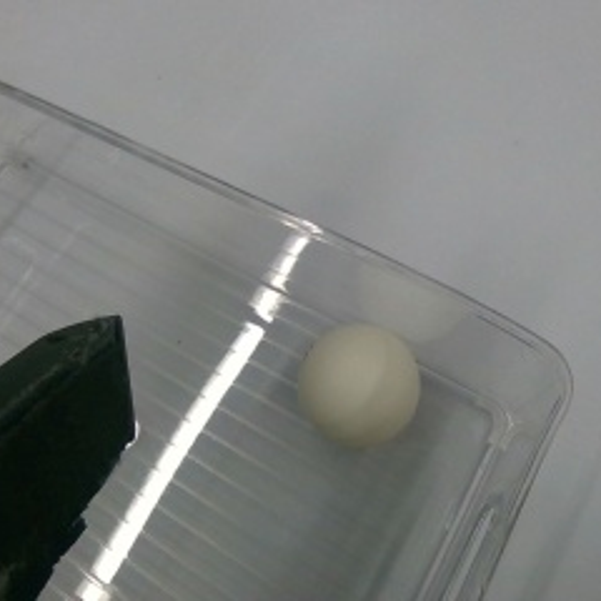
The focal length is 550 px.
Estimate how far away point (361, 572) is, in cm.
19.2
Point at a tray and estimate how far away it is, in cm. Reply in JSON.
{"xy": [13, 226], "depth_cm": 25.1}
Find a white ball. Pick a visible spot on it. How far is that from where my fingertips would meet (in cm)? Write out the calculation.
Where the fingertips would meet: at (394, 337), depth ≈ 11.4 cm
White ball: at (361, 381), depth ≈ 16.8 cm
Forward = object depth - fingertip depth = 16.8 - 11.4 = 5.4 cm
Right of the fingertips ≈ -0.5 cm
Down from the fingertips ≈ 1.7 cm
Total distance = √(forward² + right² + down²) = √(5.4² + (-0.5)² + 1.7²) = 5.7 cm
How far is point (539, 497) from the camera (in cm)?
19.4
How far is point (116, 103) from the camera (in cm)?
27.3
